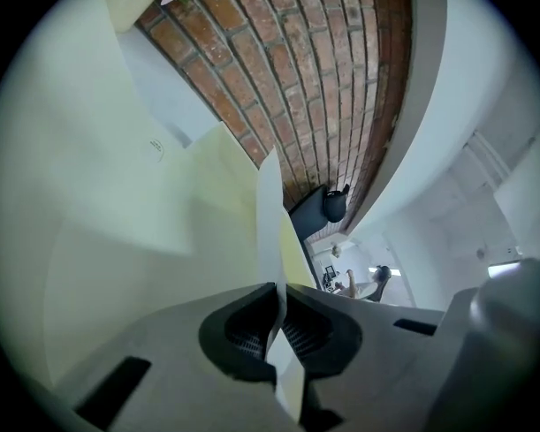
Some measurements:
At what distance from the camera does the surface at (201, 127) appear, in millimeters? around 204 millimeters
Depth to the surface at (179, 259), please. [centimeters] around 8.3 centimeters
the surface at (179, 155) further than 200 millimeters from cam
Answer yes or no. no
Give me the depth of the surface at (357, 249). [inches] around 136.0 inches
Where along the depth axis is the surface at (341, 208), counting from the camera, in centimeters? around 78.0 centimeters
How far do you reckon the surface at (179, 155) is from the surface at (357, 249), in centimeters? around 441.8 centimeters
